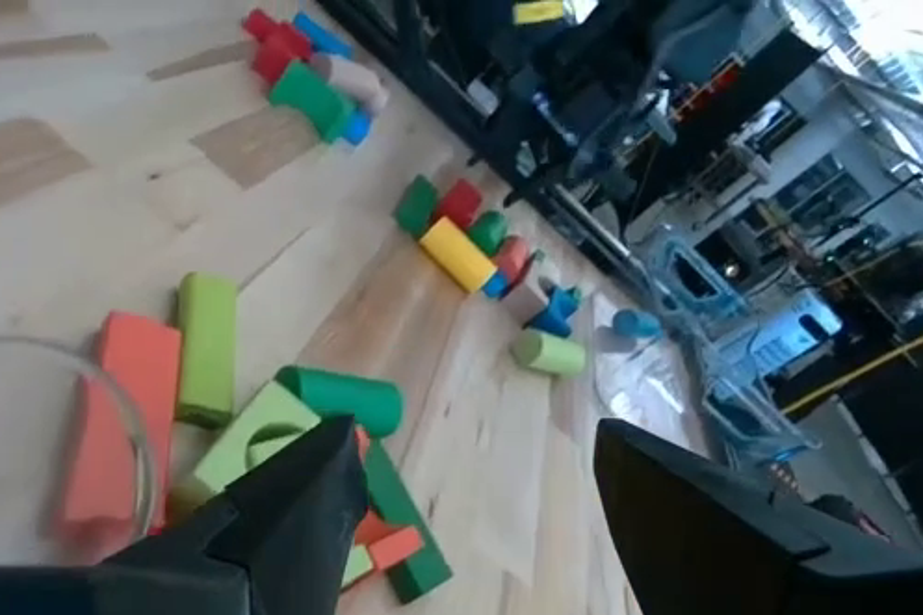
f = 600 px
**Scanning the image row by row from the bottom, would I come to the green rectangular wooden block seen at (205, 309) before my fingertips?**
No.

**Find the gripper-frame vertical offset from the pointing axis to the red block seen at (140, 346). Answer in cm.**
3.2cm down.

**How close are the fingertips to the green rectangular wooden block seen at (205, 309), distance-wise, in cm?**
20.1cm.

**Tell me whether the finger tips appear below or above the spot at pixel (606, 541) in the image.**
Above.

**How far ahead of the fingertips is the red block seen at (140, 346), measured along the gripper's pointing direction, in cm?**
12.4cm.

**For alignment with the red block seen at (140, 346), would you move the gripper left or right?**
Left.

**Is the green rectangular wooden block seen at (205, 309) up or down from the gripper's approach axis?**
Down.

